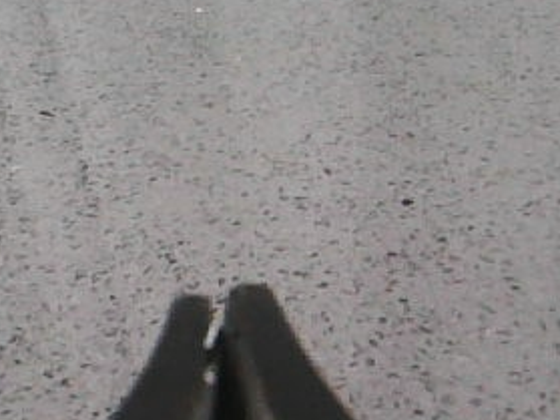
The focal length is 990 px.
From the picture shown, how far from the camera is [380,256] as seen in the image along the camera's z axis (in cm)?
26.2

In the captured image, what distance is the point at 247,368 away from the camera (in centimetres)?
9.5

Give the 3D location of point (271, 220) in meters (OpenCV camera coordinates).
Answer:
(-0.002, 0.003, 0.276)

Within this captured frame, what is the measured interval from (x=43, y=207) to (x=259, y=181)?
2.50 inches

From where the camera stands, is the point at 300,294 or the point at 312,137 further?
the point at 312,137

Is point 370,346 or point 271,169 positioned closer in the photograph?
point 370,346

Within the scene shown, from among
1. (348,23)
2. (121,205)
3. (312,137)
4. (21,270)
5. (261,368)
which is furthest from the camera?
(348,23)

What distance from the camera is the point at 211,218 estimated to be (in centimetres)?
27.7

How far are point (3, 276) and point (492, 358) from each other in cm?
12.3

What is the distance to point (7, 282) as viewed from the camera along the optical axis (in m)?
0.26

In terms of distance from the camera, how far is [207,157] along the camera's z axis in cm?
30.3

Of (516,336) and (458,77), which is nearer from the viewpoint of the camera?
(516,336)

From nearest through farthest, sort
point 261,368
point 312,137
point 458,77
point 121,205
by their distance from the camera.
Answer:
point 261,368 < point 121,205 < point 312,137 < point 458,77

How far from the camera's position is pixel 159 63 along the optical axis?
14.11 inches

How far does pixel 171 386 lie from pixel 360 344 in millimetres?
148

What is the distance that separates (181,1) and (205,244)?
0.565 ft

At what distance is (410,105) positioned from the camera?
0.33m

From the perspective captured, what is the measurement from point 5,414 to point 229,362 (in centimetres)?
13.8

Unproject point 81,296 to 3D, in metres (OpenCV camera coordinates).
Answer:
(-0.050, 0.022, 0.251)

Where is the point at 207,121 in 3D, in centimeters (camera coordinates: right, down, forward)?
(-2.4, -2.9, 32.2)

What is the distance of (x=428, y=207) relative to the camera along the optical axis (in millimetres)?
280

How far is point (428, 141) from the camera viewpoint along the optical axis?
0.31m
